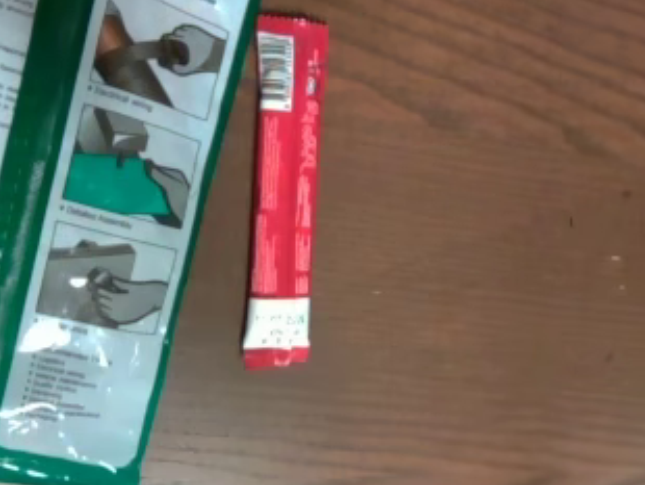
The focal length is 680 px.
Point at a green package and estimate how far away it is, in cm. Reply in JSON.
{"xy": [53, 78], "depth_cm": 26.0}
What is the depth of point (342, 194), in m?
0.32
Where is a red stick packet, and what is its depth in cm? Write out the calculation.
Pixel: (292, 36)
Opposite edges: (279, 364), (293, 16)
Size in pixels = √((293 - 279)² + (364 - 16)²) = 348 px
True size ≈ 15.5 cm
Depth = focal length · true size / size in pixels = 680 · 15.5 / 348 = 30.3 cm
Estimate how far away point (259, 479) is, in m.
0.34
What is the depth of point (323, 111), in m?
0.31
